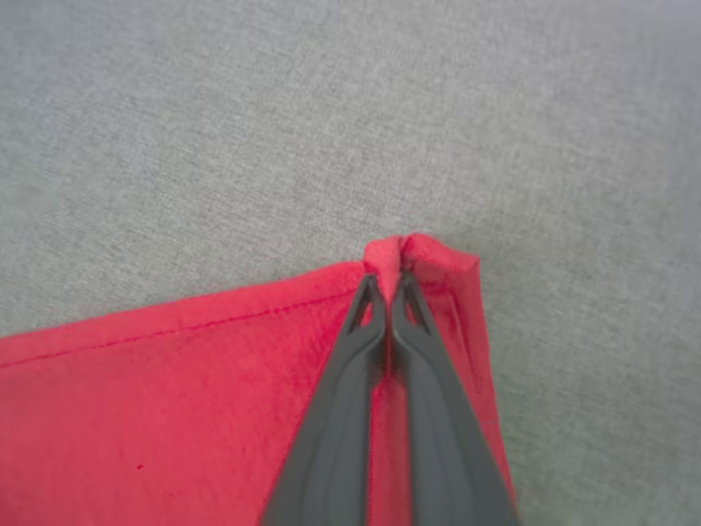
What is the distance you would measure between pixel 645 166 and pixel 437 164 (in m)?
0.09

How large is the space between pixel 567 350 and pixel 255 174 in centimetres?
14.7

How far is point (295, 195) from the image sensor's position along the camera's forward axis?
15.5cm

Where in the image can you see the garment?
(139,408)

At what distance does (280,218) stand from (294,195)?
0.46 inches

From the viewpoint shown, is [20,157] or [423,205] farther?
[20,157]

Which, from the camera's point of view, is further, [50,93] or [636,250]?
[50,93]

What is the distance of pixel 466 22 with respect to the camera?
165mm

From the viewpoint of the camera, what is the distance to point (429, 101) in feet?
0.51

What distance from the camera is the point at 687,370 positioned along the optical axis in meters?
0.12

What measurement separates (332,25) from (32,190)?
0.16 metres

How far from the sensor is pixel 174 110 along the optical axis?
17.2 cm

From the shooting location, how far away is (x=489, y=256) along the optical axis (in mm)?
139

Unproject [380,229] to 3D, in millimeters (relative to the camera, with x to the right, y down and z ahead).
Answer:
(12, -14, 147)

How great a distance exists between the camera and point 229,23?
17.9 centimetres

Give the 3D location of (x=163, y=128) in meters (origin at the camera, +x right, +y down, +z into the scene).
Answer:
(-0.086, -0.063, 0.170)

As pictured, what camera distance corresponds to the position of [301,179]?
15.6 centimetres
